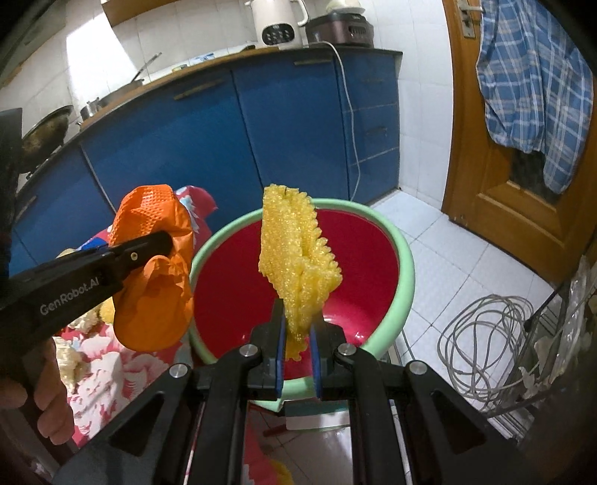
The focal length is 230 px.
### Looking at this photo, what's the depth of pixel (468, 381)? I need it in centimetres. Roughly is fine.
46 cm

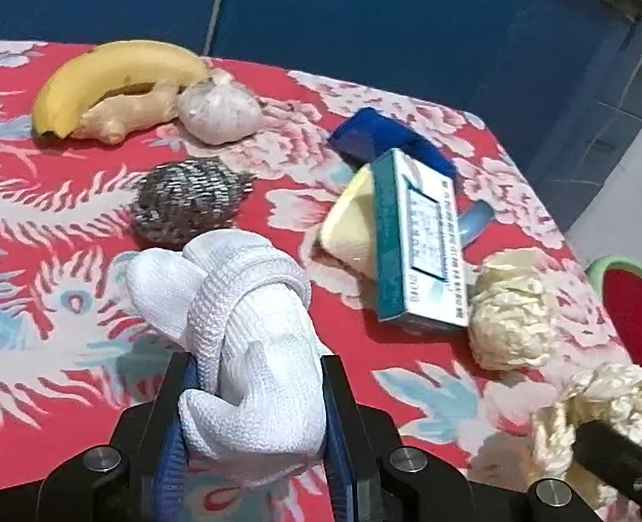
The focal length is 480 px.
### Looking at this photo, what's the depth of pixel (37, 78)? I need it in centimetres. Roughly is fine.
30 cm

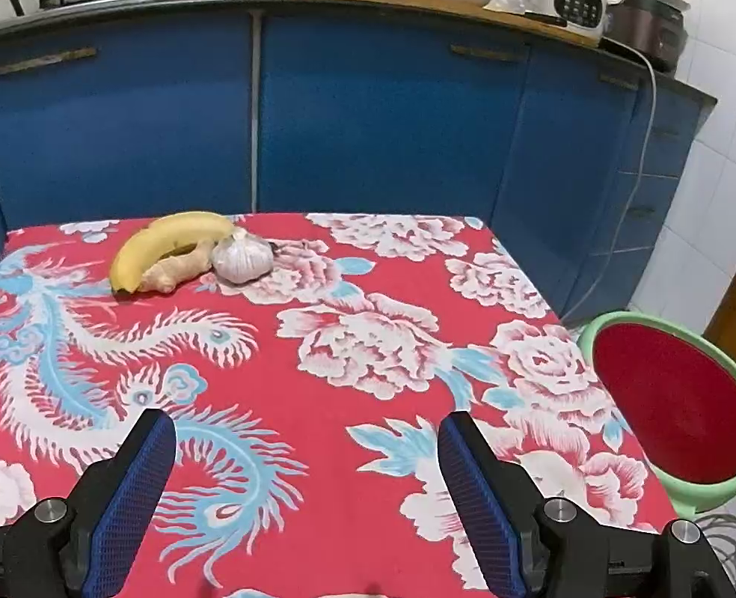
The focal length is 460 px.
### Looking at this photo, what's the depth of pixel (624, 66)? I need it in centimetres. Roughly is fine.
79 cm

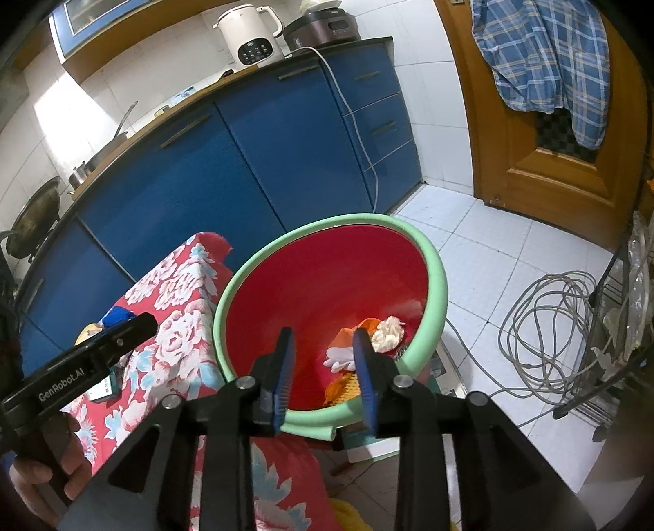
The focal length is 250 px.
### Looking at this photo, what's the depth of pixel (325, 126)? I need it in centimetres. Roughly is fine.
74 cm

